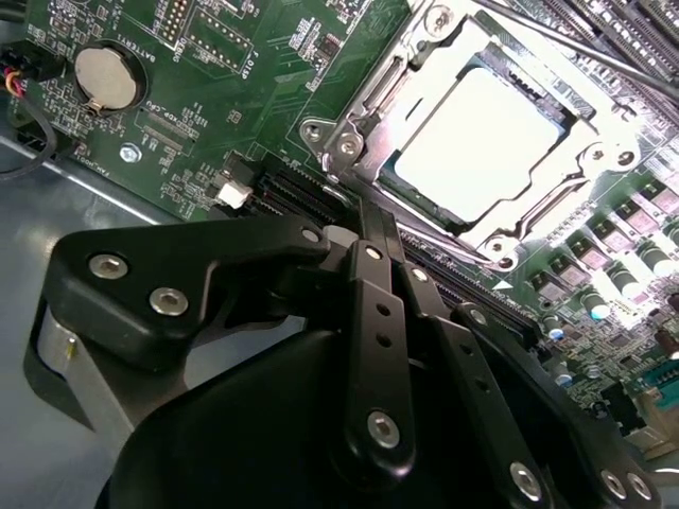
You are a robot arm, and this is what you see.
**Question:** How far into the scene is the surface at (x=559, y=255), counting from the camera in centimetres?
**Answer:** 17.1

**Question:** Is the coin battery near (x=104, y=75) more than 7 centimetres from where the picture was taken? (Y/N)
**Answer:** Y

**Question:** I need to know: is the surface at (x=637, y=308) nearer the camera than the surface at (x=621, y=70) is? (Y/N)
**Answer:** N

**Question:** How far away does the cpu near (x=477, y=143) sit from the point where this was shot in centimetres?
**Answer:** 13.9

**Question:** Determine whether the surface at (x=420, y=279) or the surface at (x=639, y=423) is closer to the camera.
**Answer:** surface at (x=420, y=279)

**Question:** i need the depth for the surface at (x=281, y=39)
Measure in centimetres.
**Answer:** 13.3

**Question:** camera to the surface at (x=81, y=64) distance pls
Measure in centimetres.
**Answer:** 13.5

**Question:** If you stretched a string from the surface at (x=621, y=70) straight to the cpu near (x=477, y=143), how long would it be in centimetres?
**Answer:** 4.8

